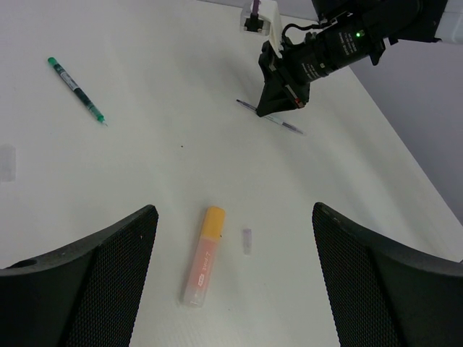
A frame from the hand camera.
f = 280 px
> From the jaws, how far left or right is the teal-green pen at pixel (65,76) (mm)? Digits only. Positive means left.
222
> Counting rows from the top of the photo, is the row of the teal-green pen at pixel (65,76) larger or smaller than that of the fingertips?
smaller
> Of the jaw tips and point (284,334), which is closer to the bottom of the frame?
point (284,334)
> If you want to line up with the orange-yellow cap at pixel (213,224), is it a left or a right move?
left
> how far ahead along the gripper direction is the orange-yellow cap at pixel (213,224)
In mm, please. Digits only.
92
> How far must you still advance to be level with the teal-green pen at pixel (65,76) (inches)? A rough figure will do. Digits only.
10
